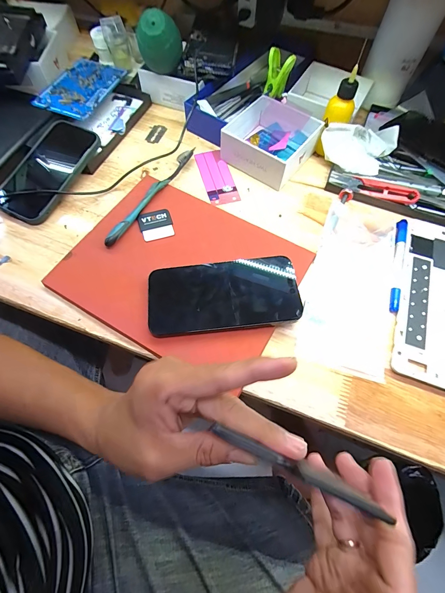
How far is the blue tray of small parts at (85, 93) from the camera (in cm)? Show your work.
Opposite edges: (32, 104), (126, 72)
Actual size across the view ≈ 15.8 cm
Size in pixels = sqrt((126 - 32)^2 + (104 - 72)^2) = 99 px
Focal length ≈ 290 px
Distance from the camera = focal length * actual size / size in pixels = 290 * 15.8 / 99 = 46.3 cm
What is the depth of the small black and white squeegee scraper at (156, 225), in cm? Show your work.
Opposite edges: (139, 228), (172, 221)
Actual size across the view ≈ 4.1 cm
Size in pixels = sqrt((172 - 139)^2 + (228 - 221)^2) = 34 px
Distance from the camera = focal length * actual size / size in pixels = 290 * 4.1 / 34 = 35.0 cm
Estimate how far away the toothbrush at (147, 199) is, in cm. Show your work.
Opposite edges: (193, 149), (105, 245)
Actual size across the view ≈ 17.1 cm
Size in pixels = sqrt((193 - 105)^2 + (245 - 149)^2) = 130 px
Distance from the camera = focal length * actual size / size in pixels = 290 * 17.1 / 130 = 38.1 cm
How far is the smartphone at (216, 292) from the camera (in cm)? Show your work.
Opposite edges: (147, 305), (297, 288)
Actual size across the view ≈ 16.2 cm
Size in pixels = sqrt((297 - 147)^2 + (305 - 288)^2) = 151 px
Distance from the camera = focal length * actual size / size in pixels = 290 * 16.2 / 151 = 31.1 cm
